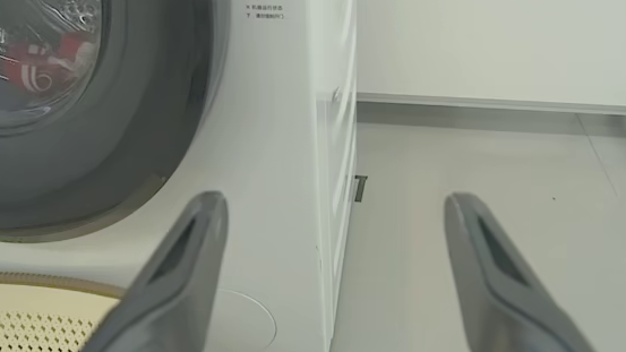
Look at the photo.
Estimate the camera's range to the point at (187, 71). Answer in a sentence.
By my estimate, the point at (187, 71) is 0.408 metres from the camera.
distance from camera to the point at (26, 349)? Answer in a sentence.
The distance between the camera and the point at (26, 349) comes out to 0.620 metres.
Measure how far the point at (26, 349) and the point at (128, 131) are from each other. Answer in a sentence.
Going straight from the point at (26, 349) to the point at (128, 131) covers 0.343 metres.
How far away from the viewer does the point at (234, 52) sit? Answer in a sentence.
From where the picture was taken, the point at (234, 52) is about 0.443 metres away.
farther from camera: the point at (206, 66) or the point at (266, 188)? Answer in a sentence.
Ranking the point at (206, 66) and the point at (266, 188) by depth, the farther comes out as the point at (266, 188).
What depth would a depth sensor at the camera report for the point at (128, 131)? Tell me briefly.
The camera depth at the point at (128, 131) is 0.446 metres.
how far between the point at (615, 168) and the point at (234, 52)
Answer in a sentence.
The point at (234, 52) lies at a distance from the point at (615, 168) of about 0.844 metres.
